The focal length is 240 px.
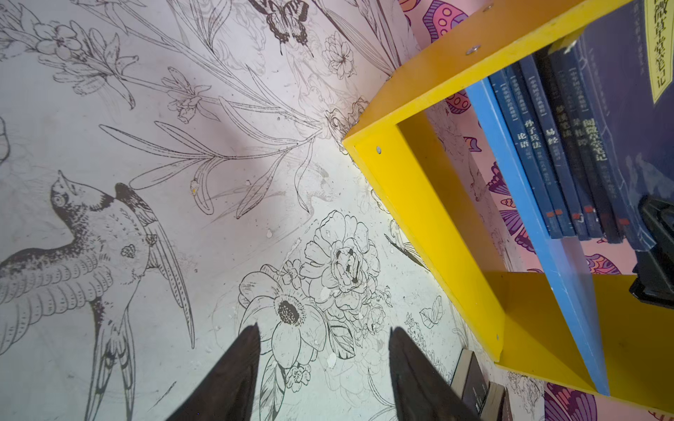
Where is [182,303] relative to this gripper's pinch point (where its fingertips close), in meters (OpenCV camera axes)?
(-0.094, 0.011, 0.065)

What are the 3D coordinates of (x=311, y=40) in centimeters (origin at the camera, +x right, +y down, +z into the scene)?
(-1.4, -18.2, 27.9)

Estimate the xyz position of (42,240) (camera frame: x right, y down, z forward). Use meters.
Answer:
(-0.148, 0.018, 0.125)

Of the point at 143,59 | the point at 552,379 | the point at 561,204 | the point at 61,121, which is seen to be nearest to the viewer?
the point at 61,121

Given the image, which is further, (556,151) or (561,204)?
(561,204)

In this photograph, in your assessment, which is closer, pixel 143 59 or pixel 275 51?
pixel 143 59

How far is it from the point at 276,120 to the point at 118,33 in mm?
120

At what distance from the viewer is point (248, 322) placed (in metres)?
0.183

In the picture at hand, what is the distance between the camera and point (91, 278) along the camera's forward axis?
0.134 metres

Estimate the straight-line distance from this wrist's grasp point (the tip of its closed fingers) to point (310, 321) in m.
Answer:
0.133

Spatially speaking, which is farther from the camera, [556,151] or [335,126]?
[335,126]

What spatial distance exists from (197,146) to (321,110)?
5.58 inches

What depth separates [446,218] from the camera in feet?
1.301

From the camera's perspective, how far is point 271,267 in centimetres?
20.2

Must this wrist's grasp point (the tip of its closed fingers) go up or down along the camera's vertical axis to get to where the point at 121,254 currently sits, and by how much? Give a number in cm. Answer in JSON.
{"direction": "up", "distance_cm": 2.3}

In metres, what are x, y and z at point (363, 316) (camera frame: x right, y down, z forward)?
(0.044, 0.114, 0.259)

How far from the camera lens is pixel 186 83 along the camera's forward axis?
183 mm

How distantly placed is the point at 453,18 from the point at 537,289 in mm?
534

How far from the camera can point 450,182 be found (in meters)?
0.430

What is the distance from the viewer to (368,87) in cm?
33.6

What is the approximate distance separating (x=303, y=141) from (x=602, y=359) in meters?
0.521

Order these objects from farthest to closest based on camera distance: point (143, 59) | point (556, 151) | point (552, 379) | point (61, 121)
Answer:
point (552, 379) → point (556, 151) → point (143, 59) → point (61, 121)

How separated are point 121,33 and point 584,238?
42.8 cm

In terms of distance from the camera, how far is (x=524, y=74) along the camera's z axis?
0.176 meters

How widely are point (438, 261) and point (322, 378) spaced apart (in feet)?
0.782

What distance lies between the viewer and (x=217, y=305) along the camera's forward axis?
0.172m

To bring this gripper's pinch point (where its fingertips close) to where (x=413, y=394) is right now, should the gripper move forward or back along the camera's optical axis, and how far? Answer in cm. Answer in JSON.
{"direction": "back", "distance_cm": 2.2}
